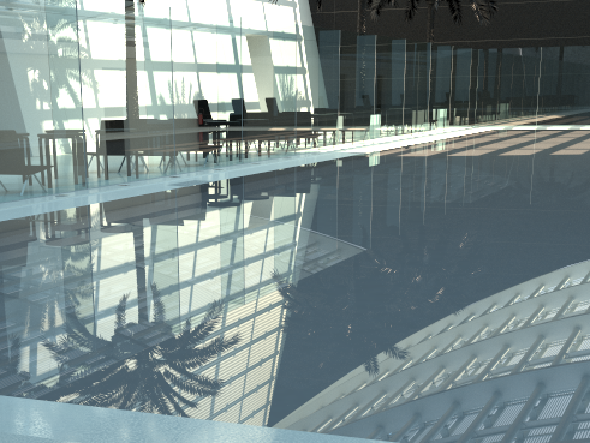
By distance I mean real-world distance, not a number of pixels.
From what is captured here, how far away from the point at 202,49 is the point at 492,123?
2284cm

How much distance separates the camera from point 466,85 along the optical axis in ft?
127

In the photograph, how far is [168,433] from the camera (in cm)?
419

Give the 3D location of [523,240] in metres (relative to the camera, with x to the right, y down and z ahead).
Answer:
(2.10, 0.20, 10.03)

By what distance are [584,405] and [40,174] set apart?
11.1 meters

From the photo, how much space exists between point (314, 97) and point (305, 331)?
61.0 feet

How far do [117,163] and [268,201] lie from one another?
3.43m

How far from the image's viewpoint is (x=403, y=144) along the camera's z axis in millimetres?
28490

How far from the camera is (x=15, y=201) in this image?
1399cm

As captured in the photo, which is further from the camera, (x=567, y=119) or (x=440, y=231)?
(x=567, y=119)

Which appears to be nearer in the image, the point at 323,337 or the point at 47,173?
the point at 323,337

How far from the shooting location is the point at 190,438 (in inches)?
162

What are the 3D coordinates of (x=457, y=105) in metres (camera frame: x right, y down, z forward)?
(5.44, -3.78, 37.58)

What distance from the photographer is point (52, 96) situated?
14.8 m

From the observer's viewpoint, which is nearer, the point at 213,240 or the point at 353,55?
the point at 213,240

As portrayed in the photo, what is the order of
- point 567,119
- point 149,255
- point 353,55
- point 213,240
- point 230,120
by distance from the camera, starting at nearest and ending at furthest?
point 149,255
point 213,240
point 230,120
point 353,55
point 567,119

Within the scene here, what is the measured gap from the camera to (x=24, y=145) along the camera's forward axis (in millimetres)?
14201

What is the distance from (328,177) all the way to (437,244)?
825cm

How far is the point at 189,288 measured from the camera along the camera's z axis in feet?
25.1

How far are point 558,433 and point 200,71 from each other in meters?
15.5

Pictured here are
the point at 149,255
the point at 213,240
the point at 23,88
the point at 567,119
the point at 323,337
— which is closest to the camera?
the point at 323,337

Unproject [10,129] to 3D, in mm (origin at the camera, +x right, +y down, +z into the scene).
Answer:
(-3689, -1183, 13909)

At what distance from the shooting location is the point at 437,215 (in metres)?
12.2
